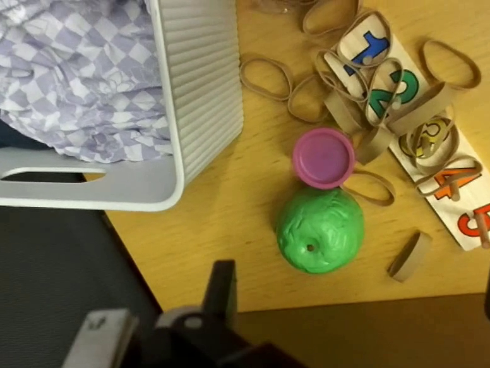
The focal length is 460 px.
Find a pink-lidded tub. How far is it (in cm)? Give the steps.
Pixel: (324, 158)
Endpoints: (292, 158), (354, 158)
Size in pixels = 354 − 292 = 62 px
True size ≈ 5.0 cm
Distance = focal length × true size / size in pixels = 460 × 5.0 / 62 = 37.1 cm
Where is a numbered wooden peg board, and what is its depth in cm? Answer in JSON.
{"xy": [470, 203], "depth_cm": 40.9}
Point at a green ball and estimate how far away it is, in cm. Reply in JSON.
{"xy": [320, 231], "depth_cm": 38.8}
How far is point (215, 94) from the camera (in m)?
0.349
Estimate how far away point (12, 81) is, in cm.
36.6
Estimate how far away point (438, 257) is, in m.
0.449
